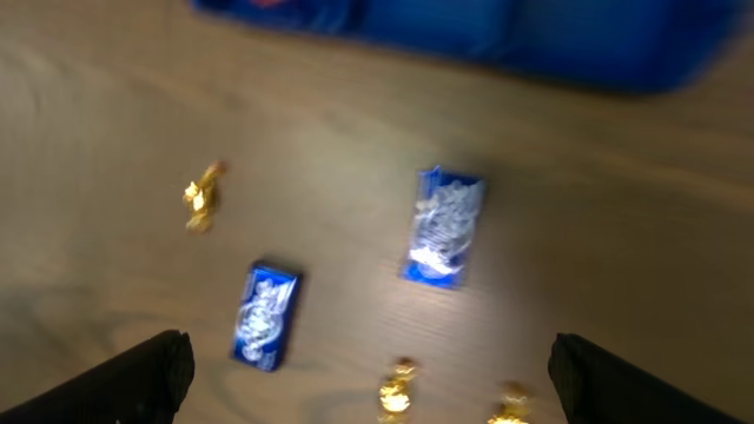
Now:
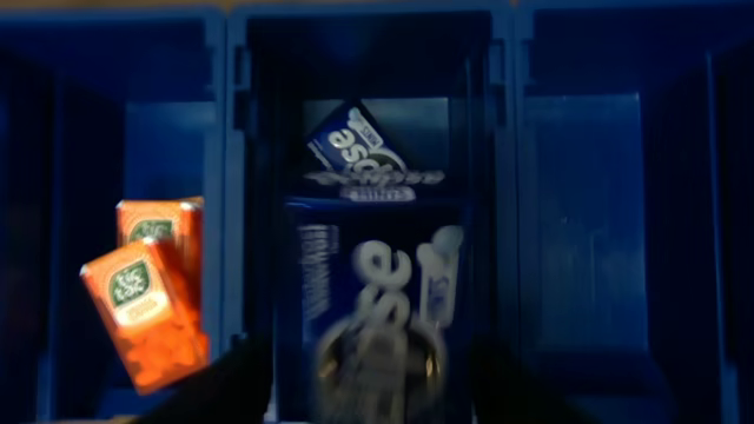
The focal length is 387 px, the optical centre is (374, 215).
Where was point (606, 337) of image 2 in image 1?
[594, 53]
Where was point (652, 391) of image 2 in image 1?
[614, 78]
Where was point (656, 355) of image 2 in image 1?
[631, 64]
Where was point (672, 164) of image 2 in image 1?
out of view
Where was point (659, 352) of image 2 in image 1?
[633, 61]
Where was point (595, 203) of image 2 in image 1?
out of view
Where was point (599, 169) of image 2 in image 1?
out of view
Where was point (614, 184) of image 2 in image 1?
out of view
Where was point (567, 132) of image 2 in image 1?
out of view
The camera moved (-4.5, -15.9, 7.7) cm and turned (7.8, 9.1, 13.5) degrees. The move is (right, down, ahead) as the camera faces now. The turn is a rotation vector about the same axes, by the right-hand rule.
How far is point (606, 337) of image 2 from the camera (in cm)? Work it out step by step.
Same point in image 1: (594, 53)
Lens distortion: small
Corrected for the turn = (594, 53) rotated by (-7.8, -9.1, -13.5) degrees = (479, 85)
Parallax in y = 85 - 337 = -252 px
Pixels from centre = 85 - 215 = -130 px
Depth = (focal length * move down - pixels from centre * move ahead) / parallax = (387 * (-15.9) - (-130) * 7.7) / (-252) = (-6153.3 - (-1001)) / (-252) = -5152.3 / (-252) = 20.4 cm
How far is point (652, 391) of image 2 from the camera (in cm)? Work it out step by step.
Same point in image 1: (614, 78)
Lens distortion: small
Corrected for the turn = (614, 78) rotated by (-7.8, -9.1, -13.5) degrees = (501, 103)
Parallax in y = 103 - 391 = -288 px
Pixels from centre = 103 - 215 = -112 px
Depth = (focal length * move down - pixels from centre * move ahead) / parallax = (387 * (-15.9) - (-112) * 7.7) / (-288) = (-6153.3 - (-862.4)) / (-288) = -5290.9 / (-288) = 18.4 cm
